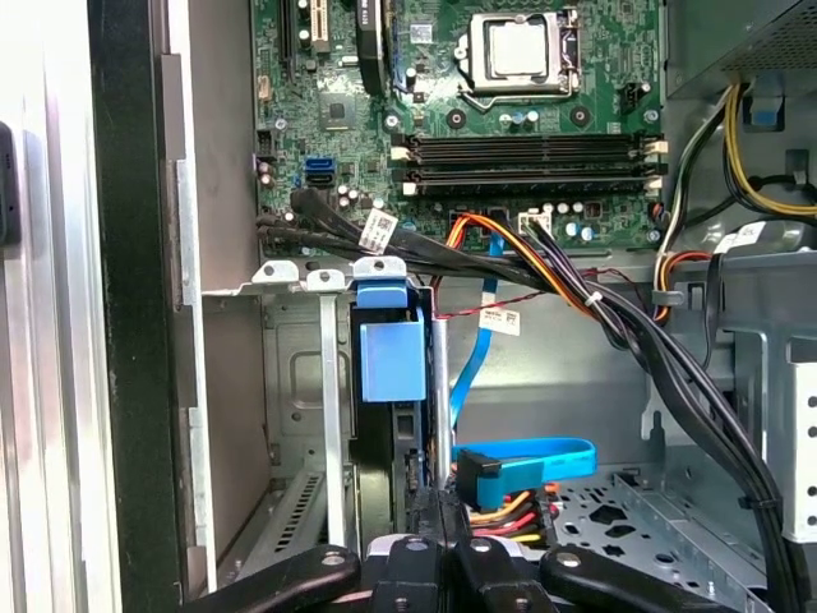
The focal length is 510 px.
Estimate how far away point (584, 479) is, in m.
0.325
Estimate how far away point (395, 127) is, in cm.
29.9
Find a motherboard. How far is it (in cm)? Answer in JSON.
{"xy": [424, 111], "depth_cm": 30.0}
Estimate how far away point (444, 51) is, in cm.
29.9
